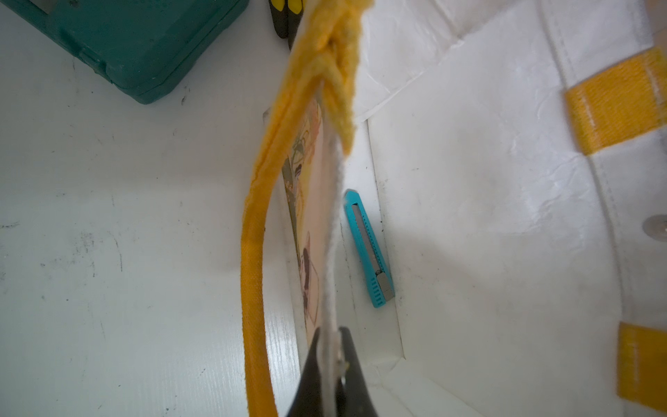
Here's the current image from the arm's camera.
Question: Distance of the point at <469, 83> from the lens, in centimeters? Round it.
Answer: 19 centimeters

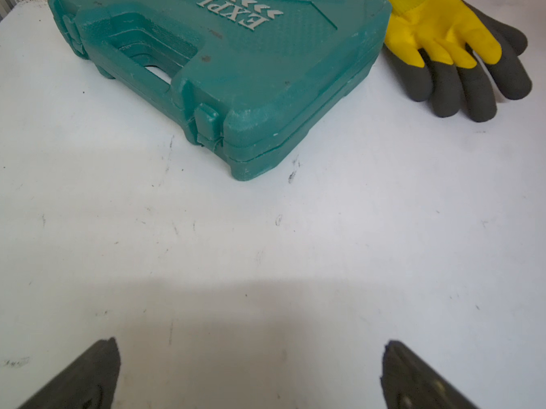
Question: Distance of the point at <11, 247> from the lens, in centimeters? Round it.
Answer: 15 centimeters

